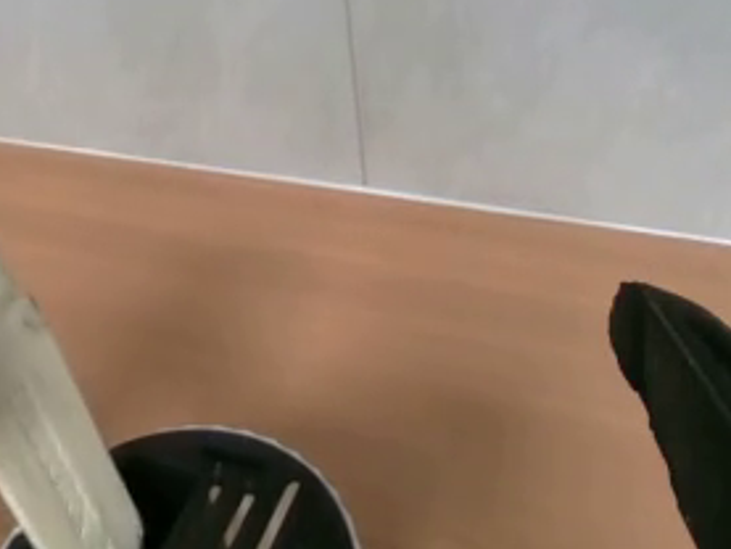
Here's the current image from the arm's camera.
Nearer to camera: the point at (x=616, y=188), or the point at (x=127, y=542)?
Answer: The point at (x=127, y=542)
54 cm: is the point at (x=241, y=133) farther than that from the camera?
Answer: Yes
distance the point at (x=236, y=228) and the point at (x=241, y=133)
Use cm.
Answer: 9.5 cm
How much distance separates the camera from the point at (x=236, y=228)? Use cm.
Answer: 82.3 cm
